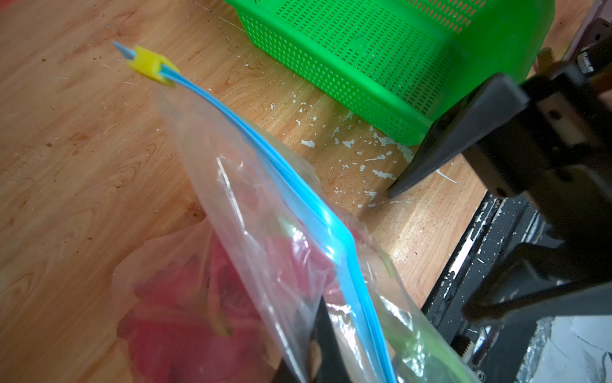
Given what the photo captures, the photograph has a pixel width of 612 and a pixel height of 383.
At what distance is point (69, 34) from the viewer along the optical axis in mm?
316

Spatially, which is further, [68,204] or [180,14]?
[180,14]

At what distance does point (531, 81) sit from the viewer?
128 millimetres

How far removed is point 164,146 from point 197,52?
0.143m

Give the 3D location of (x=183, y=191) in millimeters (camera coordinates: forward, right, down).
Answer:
(272, -161, 8)

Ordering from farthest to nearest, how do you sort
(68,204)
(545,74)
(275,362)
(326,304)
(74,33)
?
(74,33)
(68,204)
(275,362)
(545,74)
(326,304)

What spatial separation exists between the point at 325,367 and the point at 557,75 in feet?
0.589

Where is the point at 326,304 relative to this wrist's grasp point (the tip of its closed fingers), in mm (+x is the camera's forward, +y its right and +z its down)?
(-4, 7, -3)

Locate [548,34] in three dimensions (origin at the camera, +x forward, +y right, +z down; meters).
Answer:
(0.367, 0.411, -0.242)

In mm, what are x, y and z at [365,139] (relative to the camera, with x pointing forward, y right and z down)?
(302, 78, -60)

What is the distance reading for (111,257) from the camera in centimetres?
25.0

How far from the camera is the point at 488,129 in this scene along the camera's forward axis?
0.428ft

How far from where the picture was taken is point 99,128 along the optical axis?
0.935ft

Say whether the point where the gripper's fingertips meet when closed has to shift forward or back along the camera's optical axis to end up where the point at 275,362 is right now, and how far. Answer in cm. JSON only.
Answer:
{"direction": "forward", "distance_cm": 12.0}

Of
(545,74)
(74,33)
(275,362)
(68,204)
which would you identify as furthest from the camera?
(74,33)

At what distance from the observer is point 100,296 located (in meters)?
0.241

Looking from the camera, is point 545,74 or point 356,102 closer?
point 545,74

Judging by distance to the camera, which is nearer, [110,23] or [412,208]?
[412,208]

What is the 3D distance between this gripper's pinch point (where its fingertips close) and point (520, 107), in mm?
153

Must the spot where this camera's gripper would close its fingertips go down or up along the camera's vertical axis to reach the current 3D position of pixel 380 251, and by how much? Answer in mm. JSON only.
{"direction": "down", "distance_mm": 26}

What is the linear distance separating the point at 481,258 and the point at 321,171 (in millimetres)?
231

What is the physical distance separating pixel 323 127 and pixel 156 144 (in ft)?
0.737

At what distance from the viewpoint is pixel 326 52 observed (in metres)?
0.235

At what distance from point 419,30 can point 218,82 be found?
0.327 meters

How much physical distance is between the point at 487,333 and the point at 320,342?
300 millimetres

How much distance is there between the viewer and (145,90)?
0.301 meters

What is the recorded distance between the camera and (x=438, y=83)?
32.6 centimetres
